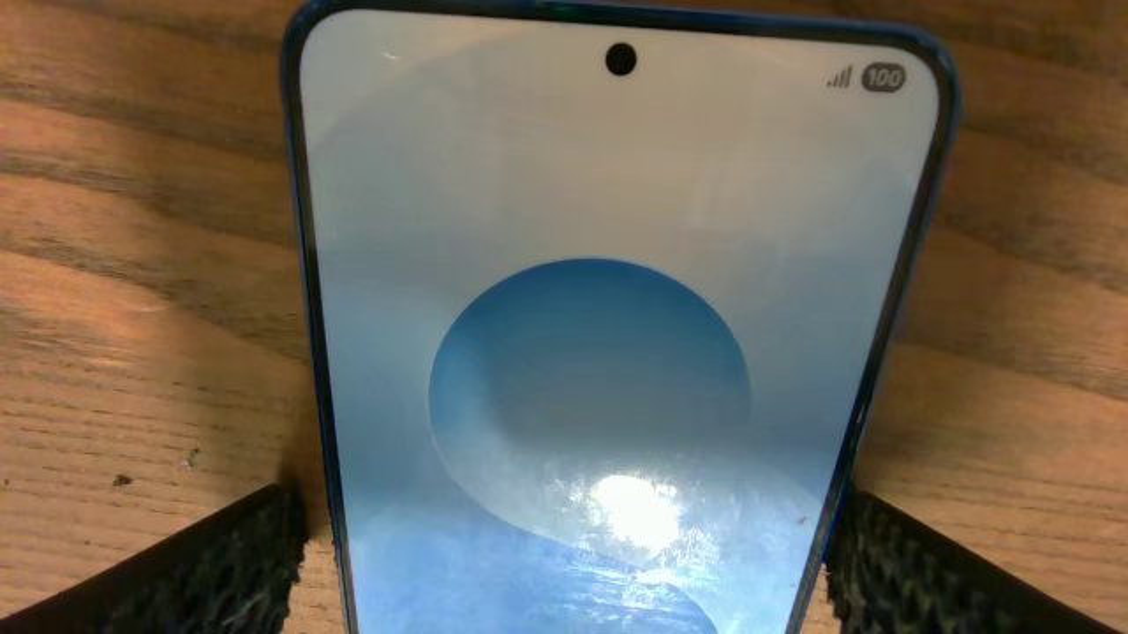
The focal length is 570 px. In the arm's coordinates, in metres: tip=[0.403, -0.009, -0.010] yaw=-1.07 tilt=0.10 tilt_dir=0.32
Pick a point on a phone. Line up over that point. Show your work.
Phone: pixel (617, 185)
Spot straight below the gripper: (562, 520)
Offset right in the image ≈ 0.007 m
Offset up in the image ≈ 0.056 m
Image right, in the arm's axes = (cos(yaw), sin(yaw)) = (cos(-1.07), sin(-1.07)) = (0.480, -0.877)
Image up, in the arm's axes = (-sin(yaw), cos(yaw)) = (0.877, 0.480)
Move = offset right × image right + offset up × image up = 0.007 × (0.480, -0.877) + 0.056 × (0.877, 0.480) = (0.052, 0.021) m
Target = tip + move = (0.403, -0.009) + (0.052, 0.021) = (0.455, 0.012) m
Distance to move = √(0.052² + 0.021²) = 0.056 m
Lined up already (within 0.02 m)? 0.056 ≥ 0.02, so no
